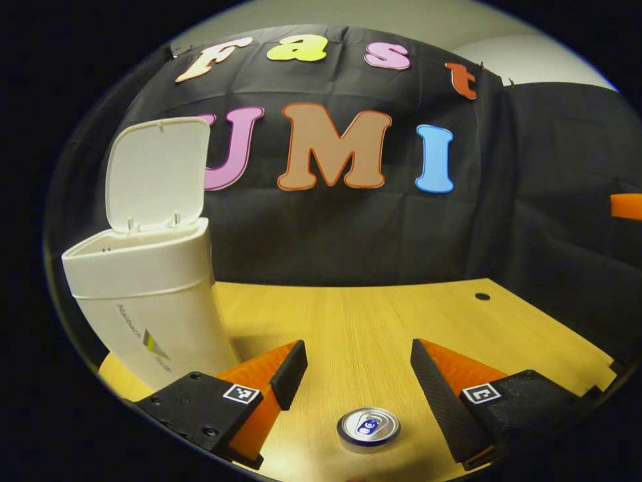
[INFO] closer to camera (the spot at 379,215 vs the spot at 191,252): the spot at 191,252
[INFO] the spot at 461,224 distance from the spot at 259,372: 75.5 centimetres
[INFO] real distance the spot at 191,252 to the spot at 437,397: 22.9 centimetres
[INFO] lens-to-spot at 246,369 distance: 9.8 centimetres
[INFO] farther from camera (the spot at 461,224 vs the spot at 259,372): the spot at 461,224
[INFO] nearer item, the spot at 319,320 vs the spot at 437,397: the spot at 437,397
[INFO] spatial distance the spot at 319,320 to the spot at 246,369: 37.1 centimetres
